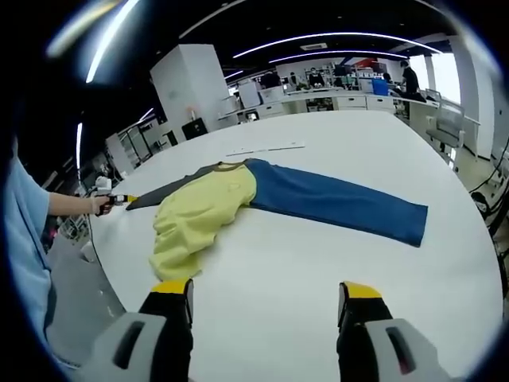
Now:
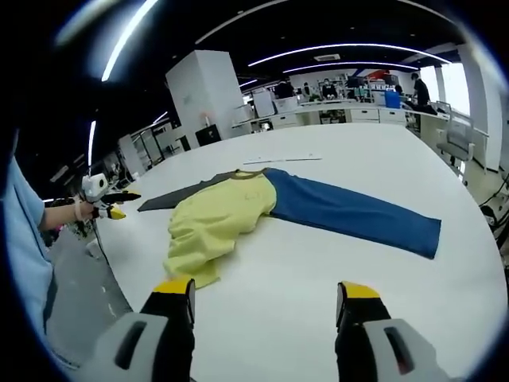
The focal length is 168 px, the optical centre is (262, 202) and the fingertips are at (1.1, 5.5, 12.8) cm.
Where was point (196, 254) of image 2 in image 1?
[178, 248]
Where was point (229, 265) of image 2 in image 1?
[210, 257]
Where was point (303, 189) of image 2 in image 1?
[283, 178]
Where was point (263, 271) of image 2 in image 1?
[243, 262]
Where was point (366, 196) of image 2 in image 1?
[346, 183]
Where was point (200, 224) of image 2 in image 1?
[182, 218]
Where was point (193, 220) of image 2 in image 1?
[176, 214]
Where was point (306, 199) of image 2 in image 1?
[286, 188]
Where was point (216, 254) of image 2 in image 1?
[198, 247]
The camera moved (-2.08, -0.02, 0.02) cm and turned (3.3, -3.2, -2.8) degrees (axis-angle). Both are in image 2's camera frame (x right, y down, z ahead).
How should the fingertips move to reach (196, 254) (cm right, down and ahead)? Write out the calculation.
In image 1: (178, 248)
Lens distortion: too large to triangulate
Depth by eye ≈ 23.2 cm
Right of the camera ≈ -10.1 cm
Down from the camera ≈ 7.8 cm
From the fingertips = (right, down, depth) - fingertips = (-10.1, 7.8, 23.2) - (1.1, 5.5, 12.8) = (-11.2, 2.3, 10.4) cm
Between the fingers? no
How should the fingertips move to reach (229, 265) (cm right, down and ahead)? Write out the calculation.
In image 1: (210, 257)
Lens distortion: too large to triangulate
Depth by eye ≈ 23.9 cm
Right of the camera ≈ -5.1 cm
Down from the camera ≈ 9.6 cm
From the fingertips = (right, down, depth) - fingertips = (-5.1, 9.6, 23.9) - (1.1, 5.5, 12.8) = (-6.2, 4.1, 11.1) cm
Between the fingers? no
